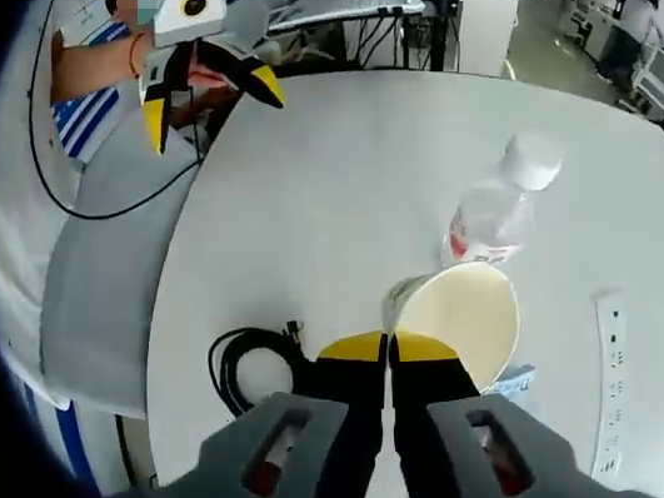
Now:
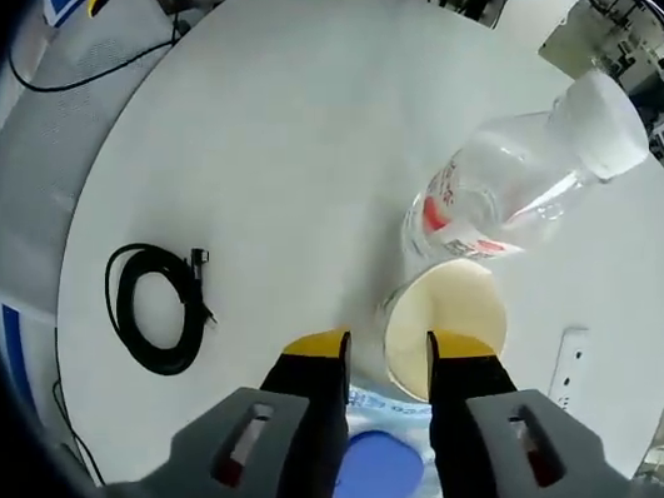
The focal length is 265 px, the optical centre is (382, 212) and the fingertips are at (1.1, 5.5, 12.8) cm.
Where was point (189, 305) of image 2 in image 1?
[295, 363]
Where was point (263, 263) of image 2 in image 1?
[346, 316]
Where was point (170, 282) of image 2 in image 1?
[274, 351]
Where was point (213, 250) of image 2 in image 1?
[304, 319]
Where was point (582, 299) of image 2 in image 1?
[600, 266]
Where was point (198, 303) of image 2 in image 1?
[301, 359]
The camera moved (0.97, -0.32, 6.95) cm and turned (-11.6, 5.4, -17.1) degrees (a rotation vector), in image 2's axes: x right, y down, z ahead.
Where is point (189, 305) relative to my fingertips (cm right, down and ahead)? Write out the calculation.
In image 1: (295, 363)
Lens distortion: too large to triangulate
Estimated depth ≈ 14.6 cm
Right of the camera ≈ -14.1 cm
Down from the camera ≈ 6.8 cm
From the fingertips = (right, down, depth) - fingertips = (-14.1, 6.8, 14.6) - (1.1, 5.5, 12.8) = (-15.2, 1.3, 1.8) cm
Between the fingers? no
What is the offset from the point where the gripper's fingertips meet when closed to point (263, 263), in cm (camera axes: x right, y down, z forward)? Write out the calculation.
In image 1: (346, 316)
Lens distortion: too large to triangulate
Estimated depth ≈ 17.7 cm
Right of the camera ≈ -8.7 cm
Down from the camera ≈ 3.7 cm
From the fingertips = (right, down, depth) - fingertips = (-8.7, 3.7, 17.7) - (1.1, 5.5, 12.8) = (-9.8, -1.8, 4.9) cm
Between the fingers? no
